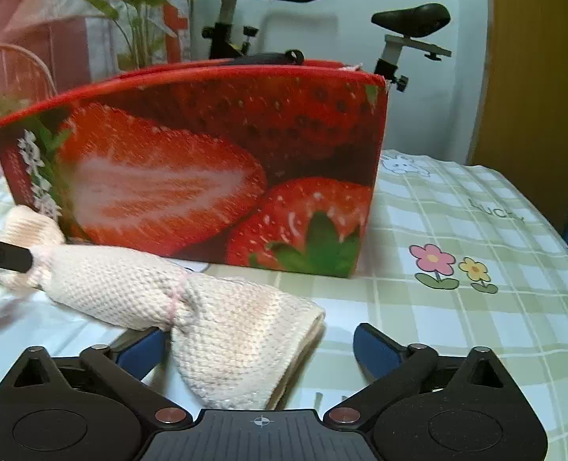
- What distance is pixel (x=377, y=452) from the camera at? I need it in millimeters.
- 40 mm
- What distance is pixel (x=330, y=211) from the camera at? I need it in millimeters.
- 170 mm
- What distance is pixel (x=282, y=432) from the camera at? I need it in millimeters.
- 48 mm
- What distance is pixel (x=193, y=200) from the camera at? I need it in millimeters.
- 176 mm
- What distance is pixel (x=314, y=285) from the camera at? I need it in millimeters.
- 193 mm
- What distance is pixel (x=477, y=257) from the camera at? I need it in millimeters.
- 223 mm
